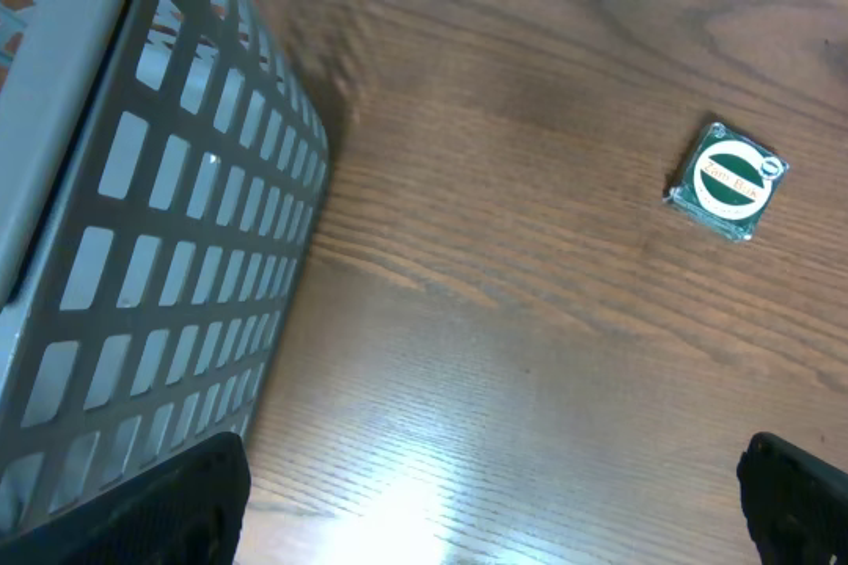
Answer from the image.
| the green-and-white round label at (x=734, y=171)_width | 0.06 m. |
